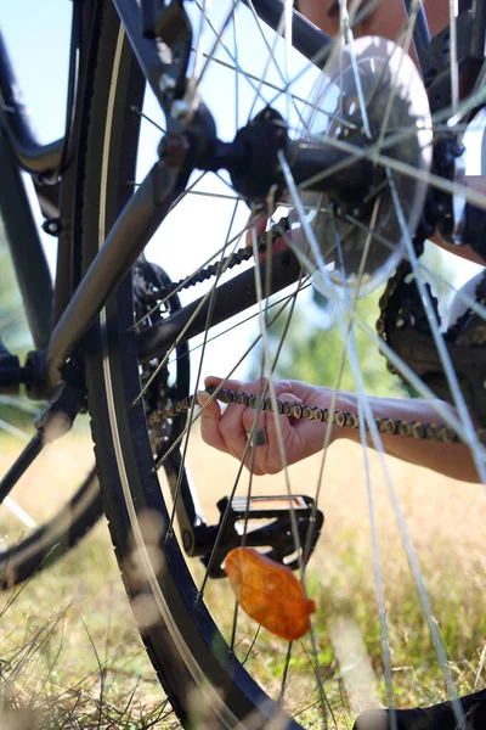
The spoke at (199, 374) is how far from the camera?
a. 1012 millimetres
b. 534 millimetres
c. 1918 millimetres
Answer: a. 1012 millimetres
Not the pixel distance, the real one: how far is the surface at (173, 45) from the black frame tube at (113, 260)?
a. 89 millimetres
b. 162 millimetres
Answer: b. 162 millimetres
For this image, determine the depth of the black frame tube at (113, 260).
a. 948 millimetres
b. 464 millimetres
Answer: a. 948 millimetres
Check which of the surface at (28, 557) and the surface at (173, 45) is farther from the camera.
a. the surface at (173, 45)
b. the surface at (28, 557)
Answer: b. the surface at (28, 557)
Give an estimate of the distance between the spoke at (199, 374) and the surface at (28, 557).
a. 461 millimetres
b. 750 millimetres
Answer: a. 461 millimetres
